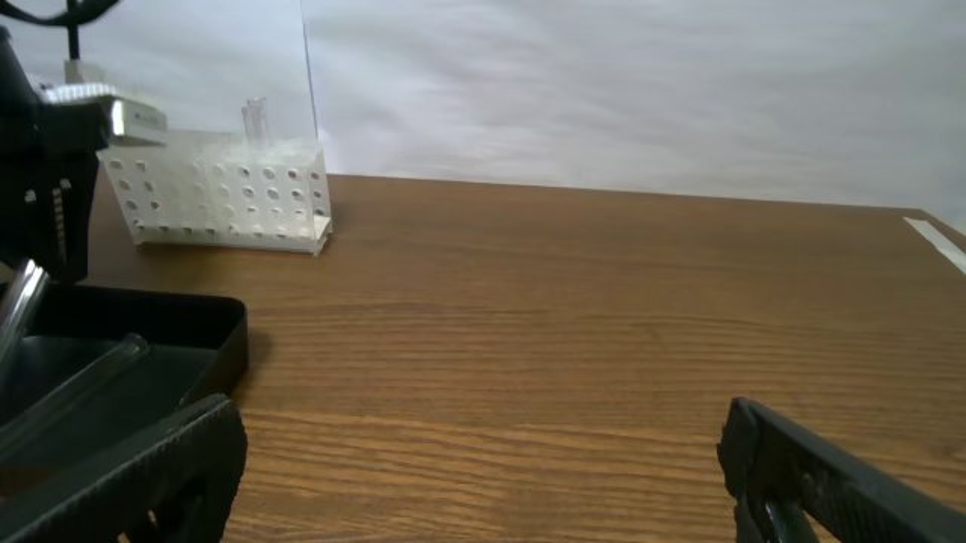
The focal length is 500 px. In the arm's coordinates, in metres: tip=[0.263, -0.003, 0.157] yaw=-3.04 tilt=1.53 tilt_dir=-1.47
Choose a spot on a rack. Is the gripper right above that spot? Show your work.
Rack: at (227, 196)
Spot straight below the gripper: below the image
Gap right in the image ≈ -0.229 m
Gap up in the image ≈ 0.343 m
Image right, in the arm's axes = (cos(yaw), sin(yaw)) = (cos(-3.04), sin(-3.04)) = (-0.995, -0.101)
Image up, in the arm's axes = (-sin(yaw), cos(yaw)) = (0.101, -0.995)
Move = gap right × image right + gap up × image up = -0.229 × (-0.995, -0.101) + 0.343 × (0.101, -0.995) = (0.262, -0.318) m
Goal = tip + move = (0.263, -0.003) + (0.262, -0.318) = (0.525, -0.321) m
Length of the move = √(0.262² + (-0.318)²) = 0.412 m
Lined up (within 0.02 m)? 0.412 ≥ 0.02, so no
